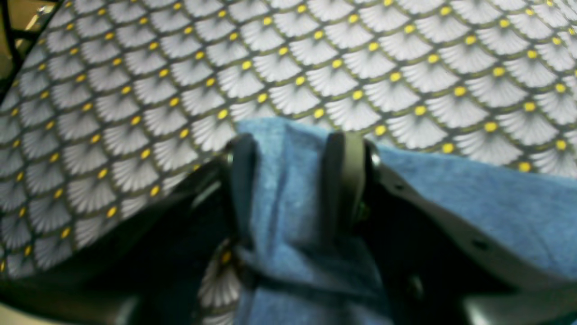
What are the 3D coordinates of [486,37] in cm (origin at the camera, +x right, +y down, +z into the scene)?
(12.9, -8.5, 16.1)

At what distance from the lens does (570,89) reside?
0.478 ft

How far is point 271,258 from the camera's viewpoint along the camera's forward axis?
0.122 meters

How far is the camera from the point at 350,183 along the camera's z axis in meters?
0.091

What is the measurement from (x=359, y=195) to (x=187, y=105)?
0.439ft

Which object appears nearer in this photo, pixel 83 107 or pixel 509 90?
pixel 509 90

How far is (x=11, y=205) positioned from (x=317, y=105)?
21.1 cm

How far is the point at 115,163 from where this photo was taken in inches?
6.25

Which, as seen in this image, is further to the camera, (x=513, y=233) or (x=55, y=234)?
(x=55, y=234)

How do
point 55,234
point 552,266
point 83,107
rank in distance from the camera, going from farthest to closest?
point 83,107 > point 55,234 > point 552,266

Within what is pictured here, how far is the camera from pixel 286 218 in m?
0.118

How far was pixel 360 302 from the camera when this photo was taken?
0.120 metres

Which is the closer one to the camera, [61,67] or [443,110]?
[443,110]

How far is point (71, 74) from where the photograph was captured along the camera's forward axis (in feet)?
0.608

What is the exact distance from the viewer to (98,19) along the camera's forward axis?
20.0 centimetres

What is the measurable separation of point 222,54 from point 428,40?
14.4cm

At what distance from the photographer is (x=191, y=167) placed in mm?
153

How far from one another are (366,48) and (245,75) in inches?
3.35

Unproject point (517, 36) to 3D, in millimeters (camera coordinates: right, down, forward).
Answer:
(148, -85, 159)

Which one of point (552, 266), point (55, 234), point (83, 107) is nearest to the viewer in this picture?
point (552, 266)

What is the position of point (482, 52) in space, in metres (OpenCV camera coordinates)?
(0.124, -0.074, 0.158)

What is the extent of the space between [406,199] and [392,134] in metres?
0.082
